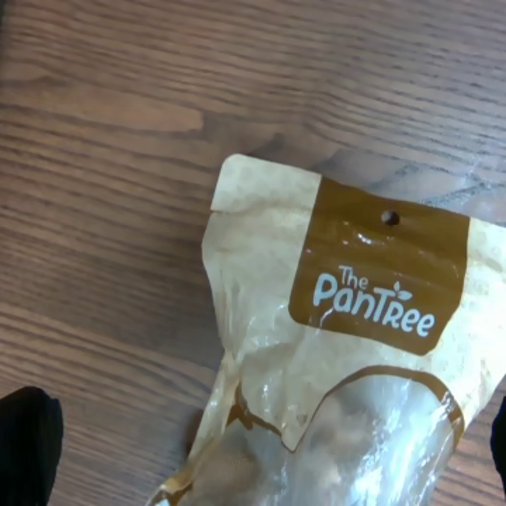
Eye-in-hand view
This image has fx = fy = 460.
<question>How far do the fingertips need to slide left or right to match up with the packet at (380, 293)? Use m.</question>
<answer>0.044 m right</answer>
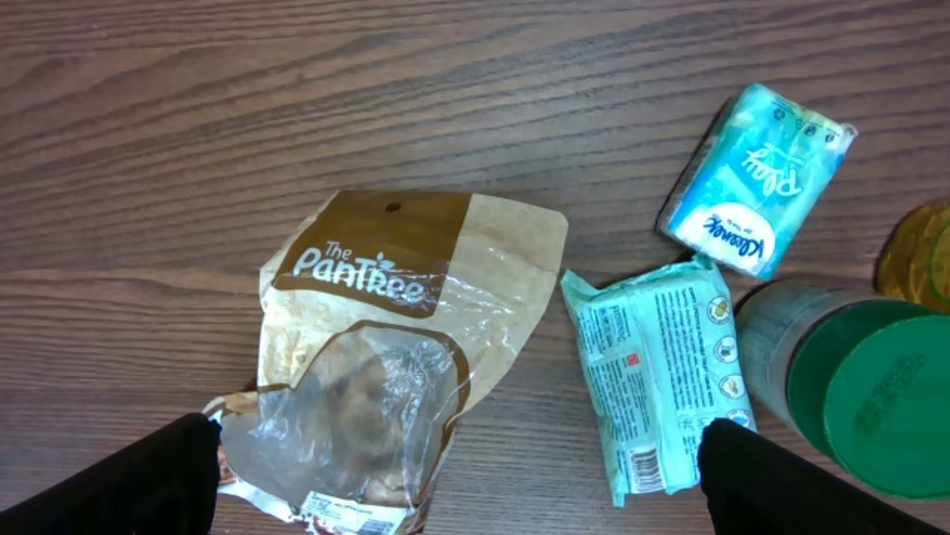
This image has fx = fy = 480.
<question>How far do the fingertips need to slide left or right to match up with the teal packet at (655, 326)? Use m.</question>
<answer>0.084 m right</answer>
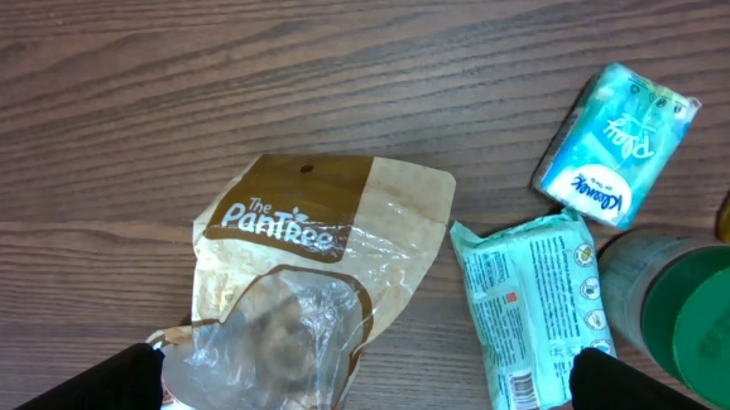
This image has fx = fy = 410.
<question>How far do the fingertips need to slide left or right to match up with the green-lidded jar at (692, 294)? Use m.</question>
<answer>0.127 m right</answer>
